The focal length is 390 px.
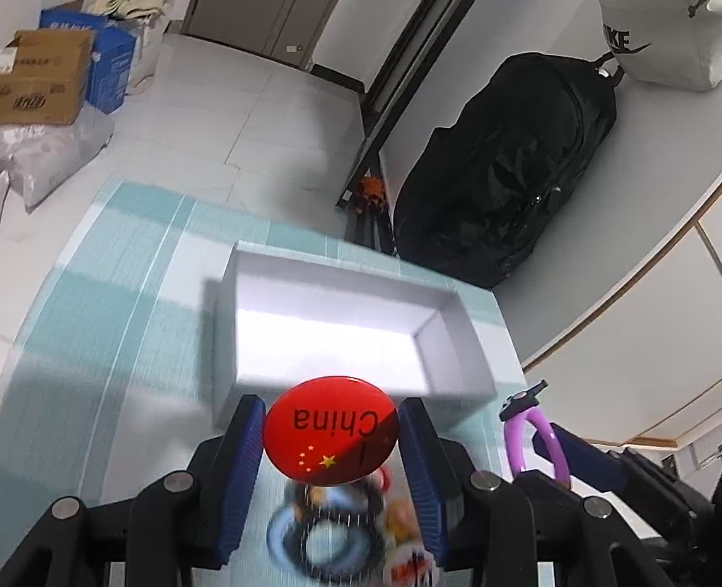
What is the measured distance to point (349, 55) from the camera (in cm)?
208.2

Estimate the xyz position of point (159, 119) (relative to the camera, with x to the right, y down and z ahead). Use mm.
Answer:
(-679, -615, 1119)

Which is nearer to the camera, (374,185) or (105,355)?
(105,355)

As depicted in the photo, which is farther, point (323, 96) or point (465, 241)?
point (323, 96)

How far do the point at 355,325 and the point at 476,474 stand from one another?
0.23 meters

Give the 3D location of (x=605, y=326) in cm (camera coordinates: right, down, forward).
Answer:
(37.1, 4.4, 50.3)

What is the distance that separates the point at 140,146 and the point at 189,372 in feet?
3.49

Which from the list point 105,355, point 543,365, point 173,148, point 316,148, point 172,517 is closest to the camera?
point 172,517

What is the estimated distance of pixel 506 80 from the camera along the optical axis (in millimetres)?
518

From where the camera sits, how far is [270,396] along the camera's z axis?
0.596 ft

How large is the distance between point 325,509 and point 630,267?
46.1cm

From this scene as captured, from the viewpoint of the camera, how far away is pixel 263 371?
24.7 cm

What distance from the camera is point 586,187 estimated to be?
0.51 m

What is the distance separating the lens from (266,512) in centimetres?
18.9

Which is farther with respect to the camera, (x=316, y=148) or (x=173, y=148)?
(x=316, y=148)

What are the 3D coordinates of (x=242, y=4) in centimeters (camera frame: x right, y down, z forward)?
(-65.3, -173.5, 175.9)

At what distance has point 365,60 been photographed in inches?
82.97

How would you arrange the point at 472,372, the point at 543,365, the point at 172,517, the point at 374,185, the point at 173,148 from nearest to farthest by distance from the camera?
the point at 172,517
the point at 472,372
the point at 543,365
the point at 173,148
the point at 374,185

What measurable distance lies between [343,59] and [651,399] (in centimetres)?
231.7

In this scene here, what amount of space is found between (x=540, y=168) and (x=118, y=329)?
1.663 feet

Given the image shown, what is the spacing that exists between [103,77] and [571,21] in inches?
48.88

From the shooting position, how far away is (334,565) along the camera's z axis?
7.21 inches

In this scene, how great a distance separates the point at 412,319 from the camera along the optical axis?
1.065ft
